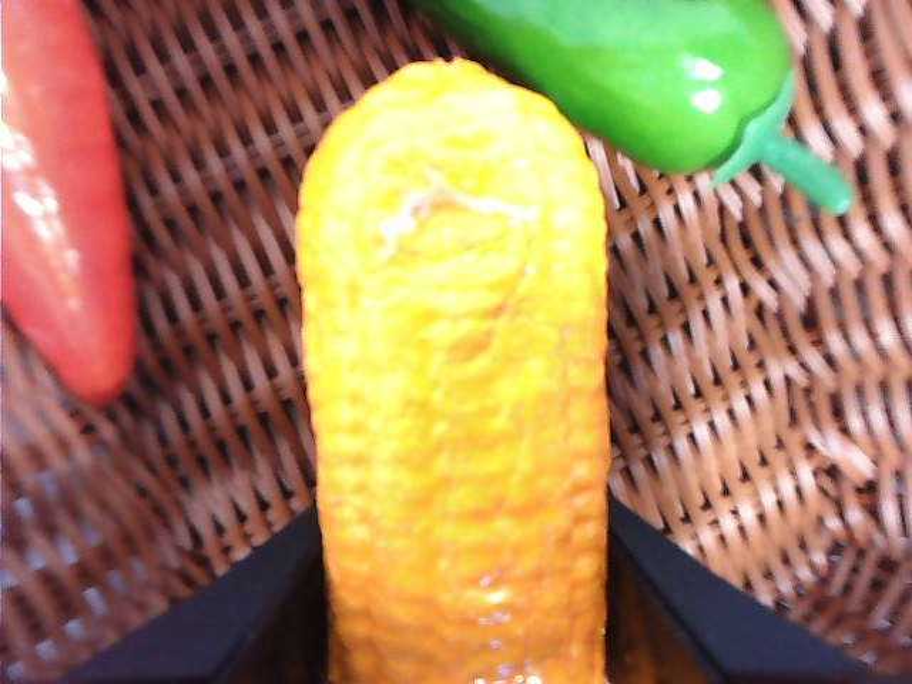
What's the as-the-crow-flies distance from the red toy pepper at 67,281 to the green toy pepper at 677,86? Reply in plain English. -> It's about 10.7 centimetres.
